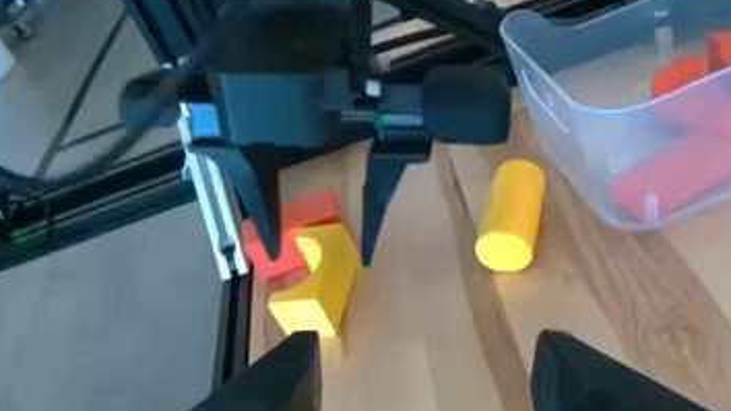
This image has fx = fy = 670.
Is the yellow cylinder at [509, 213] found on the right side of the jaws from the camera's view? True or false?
True

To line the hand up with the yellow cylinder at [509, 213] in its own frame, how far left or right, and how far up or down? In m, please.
right by 0.065 / down by 0.052

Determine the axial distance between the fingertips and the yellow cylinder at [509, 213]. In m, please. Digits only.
0.242

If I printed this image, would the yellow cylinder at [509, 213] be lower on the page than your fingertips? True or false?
False

